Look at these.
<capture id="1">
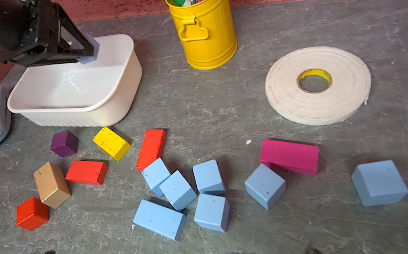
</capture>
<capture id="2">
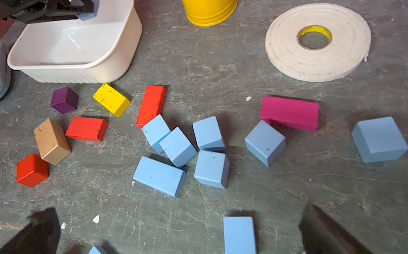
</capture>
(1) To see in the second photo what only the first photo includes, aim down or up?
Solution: up
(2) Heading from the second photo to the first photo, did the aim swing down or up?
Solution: up
